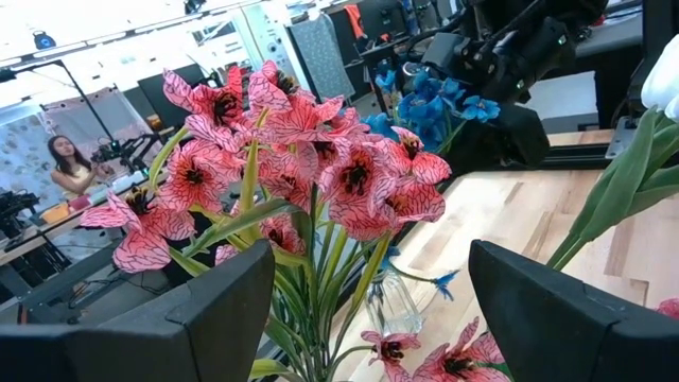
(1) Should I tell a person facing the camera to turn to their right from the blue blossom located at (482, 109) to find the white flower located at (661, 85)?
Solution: no
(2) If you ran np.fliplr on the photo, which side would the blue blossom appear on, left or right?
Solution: left
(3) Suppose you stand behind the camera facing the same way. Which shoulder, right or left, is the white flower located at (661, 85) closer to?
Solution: right
